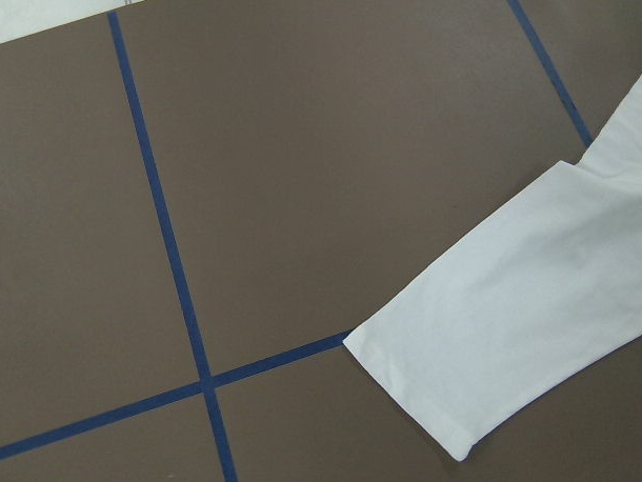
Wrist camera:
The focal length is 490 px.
Prompt: I want to know how far the spot at pixel (406, 38) is from the camera.
1) 497mm 2) 300mm
Response: 1) 497mm

Prompt: Camera-wise, the spot at pixel (390, 63) or the spot at pixel (617, 347), which is closer?
1) the spot at pixel (617, 347) 2) the spot at pixel (390, 63)
Response: 1) the spot at pixel (617, 347)

Prompt: is the spot at pixel (77, 189) nearer to camera compared to the spot at pixel (632, 473)
1) No 2) Yes
Response: 1) No

Prompt: How far apart, point to point, are the spot at pixel (341, 379) and the spot at pixel (253, 264)?
1) 126mm 2) 218mm
Response: 1) 126mm

Prompt: Compute the norm of the vector from the spot at pixel (390, 63) to the spot at pixel (77, 189).
1) 1014mm 2) 326mm 3) 185mm 4) 575mm
Response: 2) 326mm

Prompt: camera to the spot at pixel (253, 264) distance pls
1) 705mm 2) 437mm
Response: 2) 437mm

